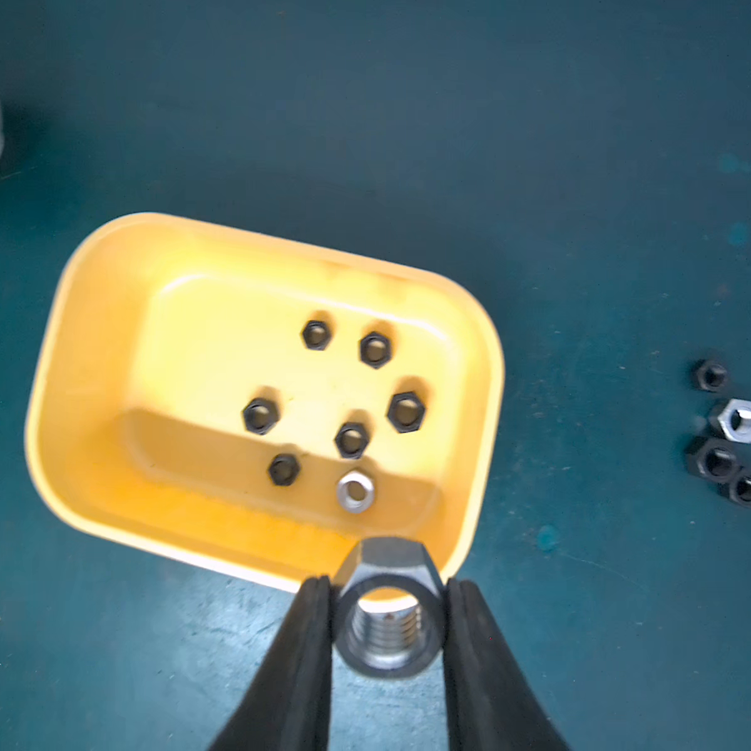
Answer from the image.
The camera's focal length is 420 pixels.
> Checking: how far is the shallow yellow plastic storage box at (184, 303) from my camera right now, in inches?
11.6 inches
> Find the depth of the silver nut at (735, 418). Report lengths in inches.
10.3 inches
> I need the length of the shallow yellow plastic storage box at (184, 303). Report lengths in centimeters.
24.4 centimeters
